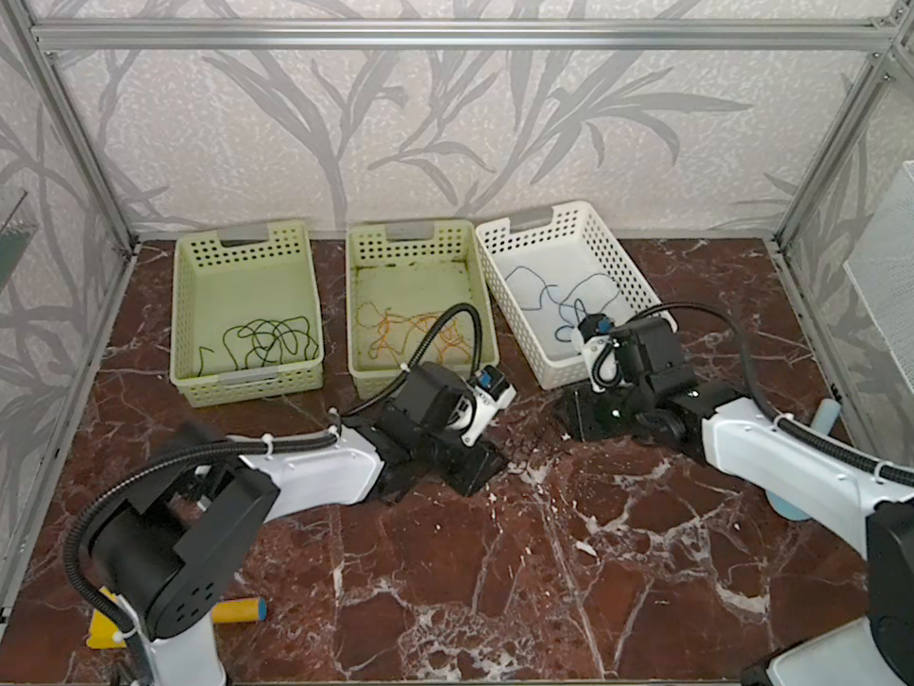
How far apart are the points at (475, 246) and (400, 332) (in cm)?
18.2
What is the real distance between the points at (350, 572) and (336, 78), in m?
0.69
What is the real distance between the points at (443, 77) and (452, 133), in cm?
10.5
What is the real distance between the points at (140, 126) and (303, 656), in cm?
81.0
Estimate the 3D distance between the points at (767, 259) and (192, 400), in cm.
98.9
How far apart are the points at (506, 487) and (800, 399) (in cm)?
46.8
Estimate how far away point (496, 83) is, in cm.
105.8
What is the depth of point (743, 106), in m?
1.09
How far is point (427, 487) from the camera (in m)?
0.94
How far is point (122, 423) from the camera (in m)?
1.00
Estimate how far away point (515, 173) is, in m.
1.19
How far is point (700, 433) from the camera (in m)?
0.64
